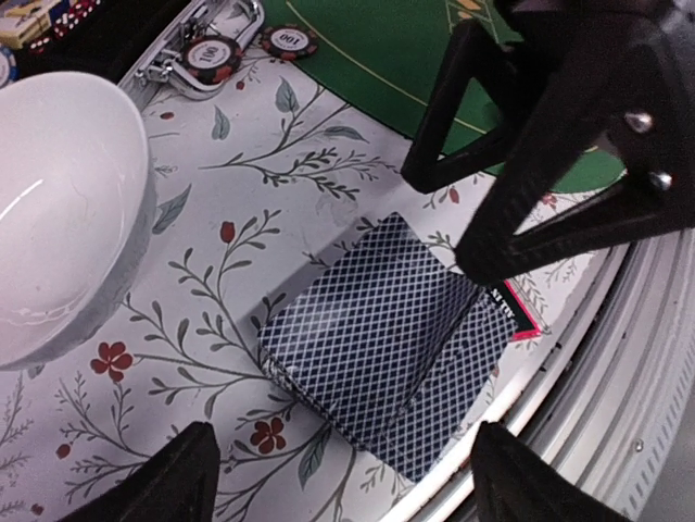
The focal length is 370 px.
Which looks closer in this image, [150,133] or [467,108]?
[150,133]

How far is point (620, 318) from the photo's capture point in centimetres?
22.3

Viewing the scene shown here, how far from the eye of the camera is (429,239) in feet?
0.654

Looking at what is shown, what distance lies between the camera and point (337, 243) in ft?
0.607

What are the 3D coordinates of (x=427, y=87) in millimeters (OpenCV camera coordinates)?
(60, -121, 244)

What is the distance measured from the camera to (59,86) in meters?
0.110

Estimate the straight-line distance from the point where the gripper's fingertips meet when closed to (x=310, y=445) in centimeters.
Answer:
6.4

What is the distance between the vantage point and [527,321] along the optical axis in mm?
192

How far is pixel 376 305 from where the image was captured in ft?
0.501

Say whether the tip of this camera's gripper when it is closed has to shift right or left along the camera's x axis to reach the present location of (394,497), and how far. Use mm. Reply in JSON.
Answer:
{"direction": "right", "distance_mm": 23}

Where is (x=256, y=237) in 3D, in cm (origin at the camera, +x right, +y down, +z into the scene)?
(-4.3, -0.9, 17.6)

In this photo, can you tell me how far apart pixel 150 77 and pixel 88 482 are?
0.670 feet

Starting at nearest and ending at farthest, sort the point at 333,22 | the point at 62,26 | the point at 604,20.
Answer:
1. the point at 604,20
2. the point at 62,26
3. the point at 333,22

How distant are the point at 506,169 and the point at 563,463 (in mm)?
191

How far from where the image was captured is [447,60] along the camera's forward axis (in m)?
0.137

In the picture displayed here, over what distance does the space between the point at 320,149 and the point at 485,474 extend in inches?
6.95

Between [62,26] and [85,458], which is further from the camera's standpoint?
[62,26]

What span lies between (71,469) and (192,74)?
211 mm

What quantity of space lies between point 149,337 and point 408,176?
0.444 ft

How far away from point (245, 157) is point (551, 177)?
0.508 feet

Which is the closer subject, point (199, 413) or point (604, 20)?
point (604, 20)

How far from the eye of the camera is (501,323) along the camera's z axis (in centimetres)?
14.9

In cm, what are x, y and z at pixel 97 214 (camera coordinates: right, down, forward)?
(-11.6, -1.9, 14.6)

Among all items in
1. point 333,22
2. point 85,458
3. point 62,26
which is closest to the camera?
point 85,458

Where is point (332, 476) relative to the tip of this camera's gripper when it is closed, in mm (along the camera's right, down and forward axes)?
(-6, 46, 51)

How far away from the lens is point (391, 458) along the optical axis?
0.128 m

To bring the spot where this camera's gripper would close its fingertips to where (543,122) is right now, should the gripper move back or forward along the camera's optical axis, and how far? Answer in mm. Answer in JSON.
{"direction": "back", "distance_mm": 17}
